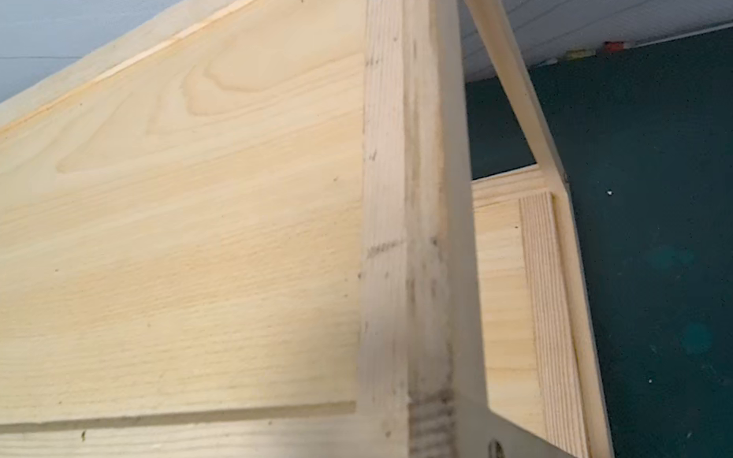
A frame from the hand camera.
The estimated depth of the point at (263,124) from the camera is 17.7 cm.
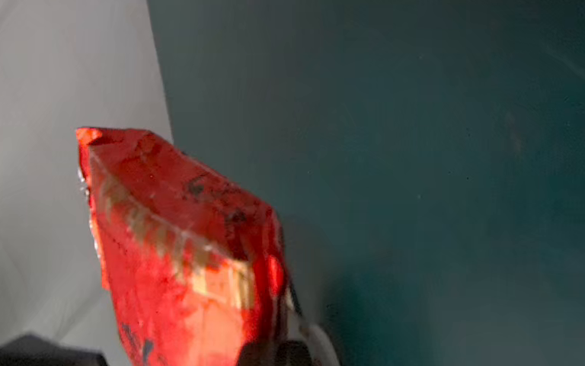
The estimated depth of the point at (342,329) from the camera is 32.1 cm.
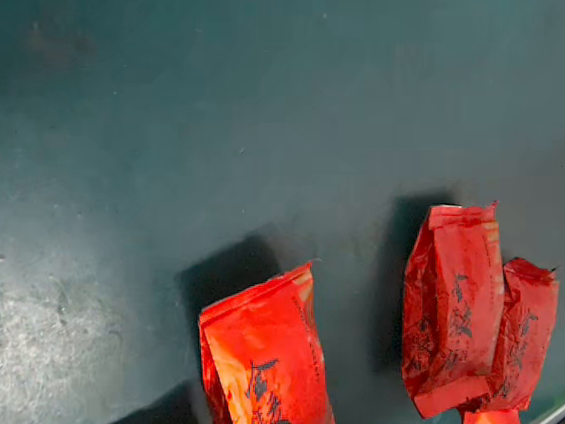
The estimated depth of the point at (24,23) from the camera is 14.9 cm.
